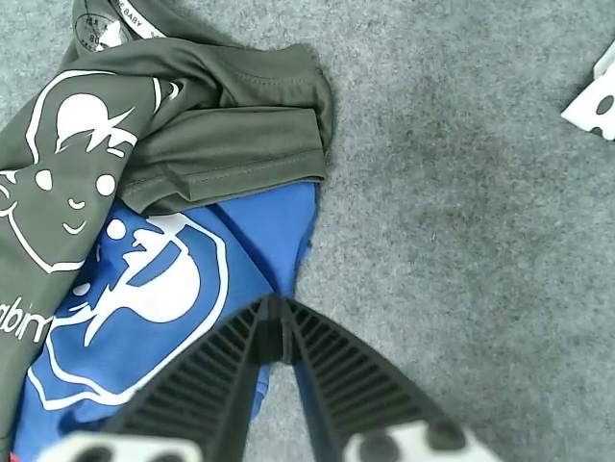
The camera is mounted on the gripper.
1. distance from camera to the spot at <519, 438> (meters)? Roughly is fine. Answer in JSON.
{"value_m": 0.26}
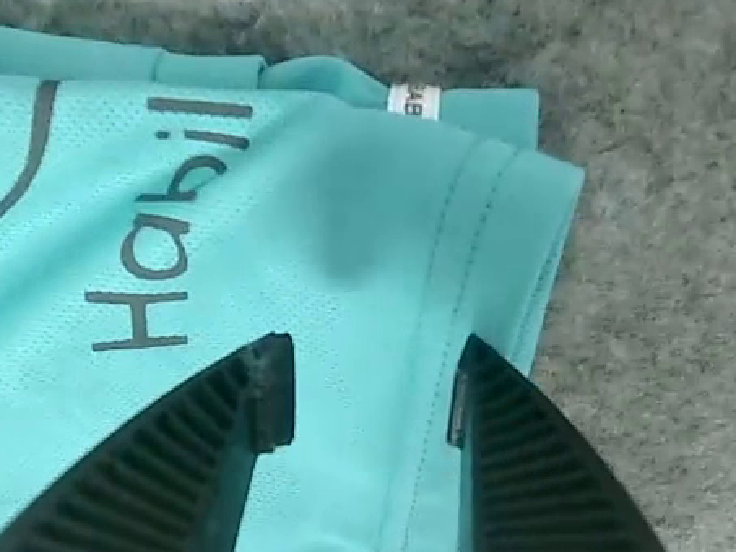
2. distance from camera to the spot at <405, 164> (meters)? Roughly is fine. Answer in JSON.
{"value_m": 0.14}
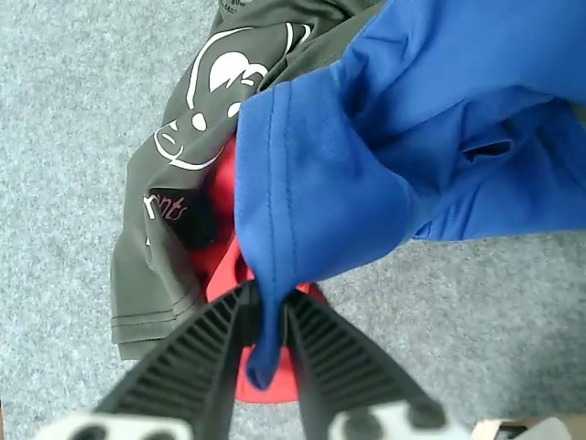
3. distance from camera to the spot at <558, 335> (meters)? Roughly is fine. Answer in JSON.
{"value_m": 0.22}
